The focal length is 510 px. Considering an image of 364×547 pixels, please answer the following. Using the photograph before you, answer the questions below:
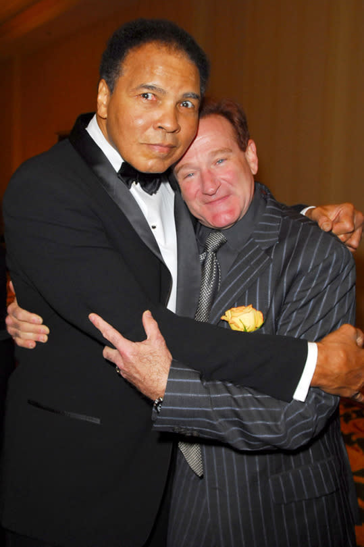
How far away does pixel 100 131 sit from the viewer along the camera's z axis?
1.54 meters

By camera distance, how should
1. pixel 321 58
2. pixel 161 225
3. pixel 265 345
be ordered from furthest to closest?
1. pixel 321 58
2. pixel 161 225
3. pixel 265 345

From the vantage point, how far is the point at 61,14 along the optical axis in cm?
873

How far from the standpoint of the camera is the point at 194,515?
1521 mm

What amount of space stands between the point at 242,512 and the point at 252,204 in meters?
0.99

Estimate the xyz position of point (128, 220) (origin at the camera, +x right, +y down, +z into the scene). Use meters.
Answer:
(-0.15, -0.15, 1.44)

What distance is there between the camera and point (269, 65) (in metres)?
5.41

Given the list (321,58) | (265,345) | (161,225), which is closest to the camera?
(265,345)

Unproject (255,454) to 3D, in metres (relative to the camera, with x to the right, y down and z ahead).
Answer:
(0.21, 0.52, 1.47)

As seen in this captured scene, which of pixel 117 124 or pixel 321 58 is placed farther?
pixel 321 58

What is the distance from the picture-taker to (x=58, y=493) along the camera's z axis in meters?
1.43

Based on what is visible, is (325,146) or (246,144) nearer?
(246,144)

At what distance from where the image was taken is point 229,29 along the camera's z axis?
19.4 ft

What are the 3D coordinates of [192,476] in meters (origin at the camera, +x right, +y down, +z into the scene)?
(0.03, 0.62, 1.55)

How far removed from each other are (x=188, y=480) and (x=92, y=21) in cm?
931

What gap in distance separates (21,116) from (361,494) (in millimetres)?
11623

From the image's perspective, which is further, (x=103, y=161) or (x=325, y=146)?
(x=325, y=146)

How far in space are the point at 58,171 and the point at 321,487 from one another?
1167 mm

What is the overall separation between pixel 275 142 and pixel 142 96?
4.29m

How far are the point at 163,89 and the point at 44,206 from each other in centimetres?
46

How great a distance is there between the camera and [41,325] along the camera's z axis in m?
1.48

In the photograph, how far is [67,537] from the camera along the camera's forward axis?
1.43 meters

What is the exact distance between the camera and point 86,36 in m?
9.41
